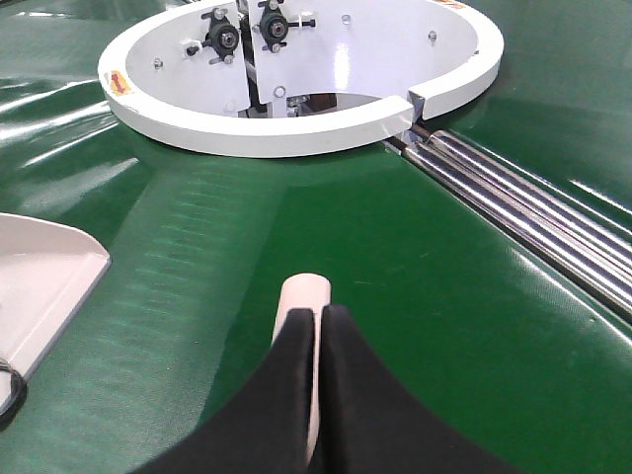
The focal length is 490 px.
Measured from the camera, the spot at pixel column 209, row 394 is 36.5 cm away.
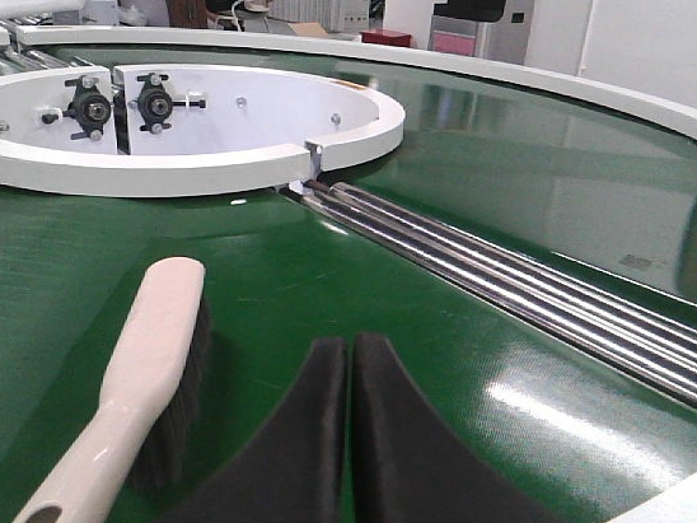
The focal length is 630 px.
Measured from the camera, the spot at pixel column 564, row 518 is 31.7 cm away.
